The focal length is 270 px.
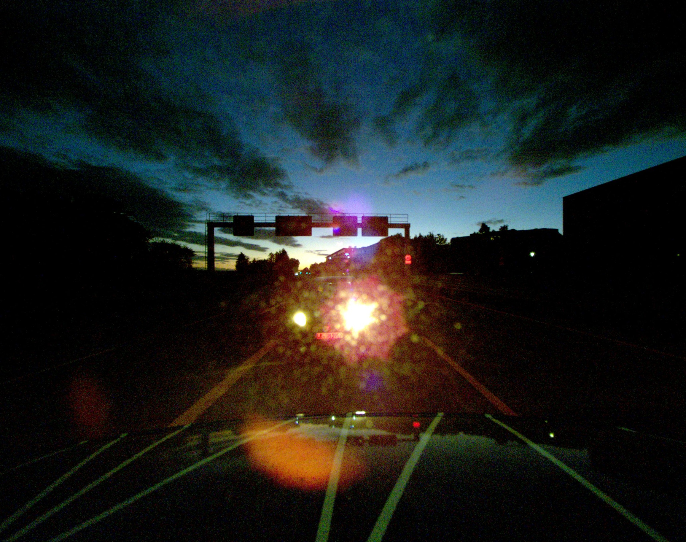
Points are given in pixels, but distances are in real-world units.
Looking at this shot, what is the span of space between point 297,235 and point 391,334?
24658 mm

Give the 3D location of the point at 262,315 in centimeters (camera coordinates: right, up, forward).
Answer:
(-348, -189, 1165)

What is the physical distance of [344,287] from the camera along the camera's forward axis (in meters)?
6.48

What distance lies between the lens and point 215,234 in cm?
2988

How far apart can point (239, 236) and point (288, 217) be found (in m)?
5.89

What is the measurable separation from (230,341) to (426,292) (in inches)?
605

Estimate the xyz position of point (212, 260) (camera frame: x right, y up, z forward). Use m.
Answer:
(-13.92, 1.09, 29.17)

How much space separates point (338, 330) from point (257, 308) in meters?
10.3

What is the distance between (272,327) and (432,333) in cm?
501

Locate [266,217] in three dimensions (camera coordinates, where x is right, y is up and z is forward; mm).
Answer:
(-8259, 5706, 29441)

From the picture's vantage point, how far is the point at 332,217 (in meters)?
29.5

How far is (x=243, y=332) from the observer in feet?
27.0

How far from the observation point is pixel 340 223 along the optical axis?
2952cm

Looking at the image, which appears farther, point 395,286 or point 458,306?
point 395,286

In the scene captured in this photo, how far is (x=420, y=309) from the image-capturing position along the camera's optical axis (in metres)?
11.5

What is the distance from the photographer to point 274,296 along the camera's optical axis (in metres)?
21.9

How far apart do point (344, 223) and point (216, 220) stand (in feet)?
44.8

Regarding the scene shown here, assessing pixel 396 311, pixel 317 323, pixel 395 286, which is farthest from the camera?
pixel 395 286

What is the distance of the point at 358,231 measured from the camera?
30449 mm

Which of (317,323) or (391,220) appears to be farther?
(391,220)

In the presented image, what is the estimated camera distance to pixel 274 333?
26.3 ft

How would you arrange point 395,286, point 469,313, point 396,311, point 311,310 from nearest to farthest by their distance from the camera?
point 311,310, point 469,313, point 396,311, point 395,286

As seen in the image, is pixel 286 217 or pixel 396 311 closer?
pixel 396 311
